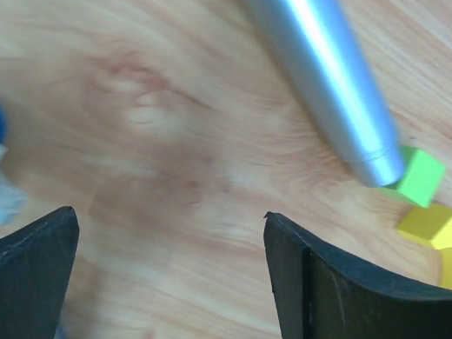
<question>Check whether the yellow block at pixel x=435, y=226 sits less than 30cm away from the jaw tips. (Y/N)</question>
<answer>Y</answer>
